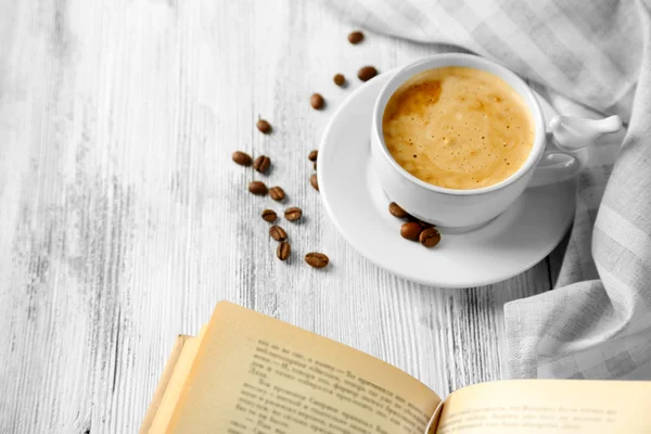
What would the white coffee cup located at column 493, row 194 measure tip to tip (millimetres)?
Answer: about 125 millimetres
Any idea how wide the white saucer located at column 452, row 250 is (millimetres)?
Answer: about 127 millimetres
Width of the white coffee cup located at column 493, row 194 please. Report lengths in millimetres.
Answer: about 83 millimetres
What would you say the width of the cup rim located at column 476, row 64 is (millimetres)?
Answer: about 88 millimetres
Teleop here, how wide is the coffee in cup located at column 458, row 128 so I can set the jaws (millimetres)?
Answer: about 79 millimetres
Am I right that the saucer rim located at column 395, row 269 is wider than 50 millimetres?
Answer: yes
